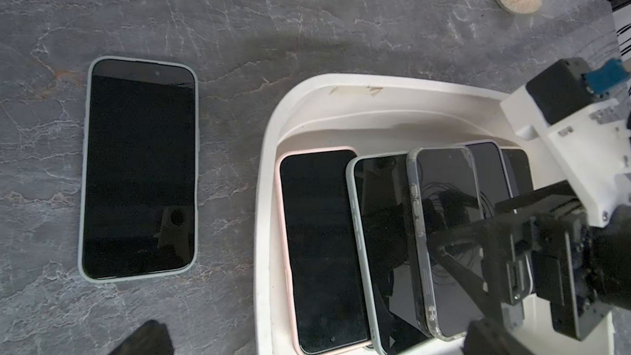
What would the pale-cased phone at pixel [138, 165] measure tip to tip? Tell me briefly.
Best guess, 151 mm.
